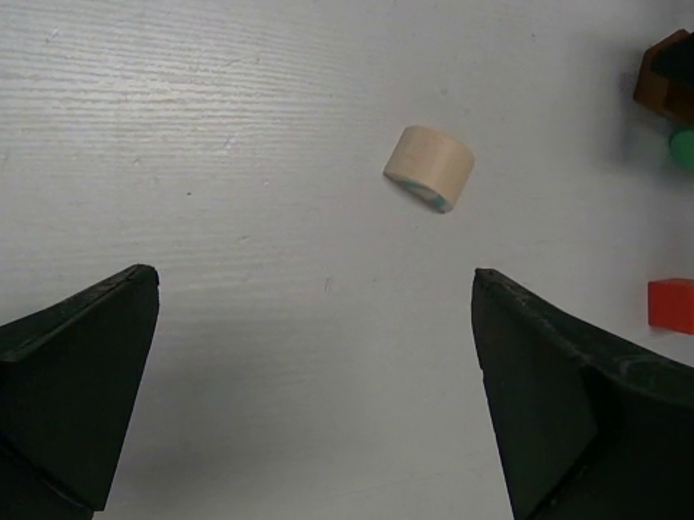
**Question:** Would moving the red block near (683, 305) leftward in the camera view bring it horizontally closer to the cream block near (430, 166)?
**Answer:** yes

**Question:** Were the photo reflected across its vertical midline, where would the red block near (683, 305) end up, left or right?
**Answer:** left

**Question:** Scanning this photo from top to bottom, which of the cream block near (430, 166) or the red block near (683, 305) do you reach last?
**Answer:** the red block

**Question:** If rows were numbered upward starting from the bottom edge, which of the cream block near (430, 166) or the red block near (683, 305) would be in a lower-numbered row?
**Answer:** the red block

